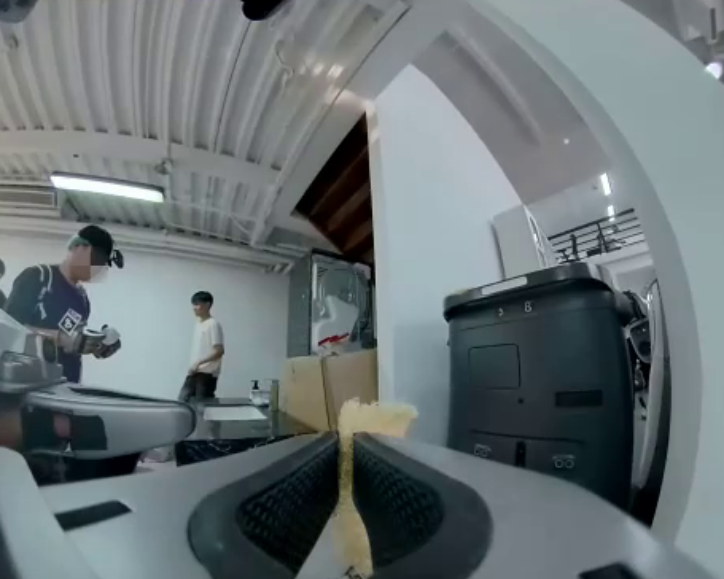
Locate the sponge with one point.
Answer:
[363, 419]

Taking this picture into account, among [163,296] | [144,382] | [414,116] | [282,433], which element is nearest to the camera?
[282,433]

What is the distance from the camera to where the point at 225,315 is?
3.33 metres

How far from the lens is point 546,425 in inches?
19.00

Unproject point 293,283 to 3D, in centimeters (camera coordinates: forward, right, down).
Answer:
(225.3, -65.7, -5.9)

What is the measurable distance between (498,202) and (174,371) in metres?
4.51

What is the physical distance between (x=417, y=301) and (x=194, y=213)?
3350mm

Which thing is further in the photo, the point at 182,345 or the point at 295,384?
the point at 182,345

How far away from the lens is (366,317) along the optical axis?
2.11 metres

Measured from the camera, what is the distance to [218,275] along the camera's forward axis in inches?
135.48

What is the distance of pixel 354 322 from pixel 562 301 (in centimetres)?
160.6

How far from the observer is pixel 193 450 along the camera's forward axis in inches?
22.56

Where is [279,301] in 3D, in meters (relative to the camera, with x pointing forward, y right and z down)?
(3.885, -1.390, 0.189)

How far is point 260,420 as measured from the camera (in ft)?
3.16

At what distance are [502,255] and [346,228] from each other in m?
1.68

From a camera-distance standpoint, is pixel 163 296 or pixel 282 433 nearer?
pixel 282 433

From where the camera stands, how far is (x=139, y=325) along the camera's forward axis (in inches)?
101.68

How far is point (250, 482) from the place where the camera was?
0.05 m
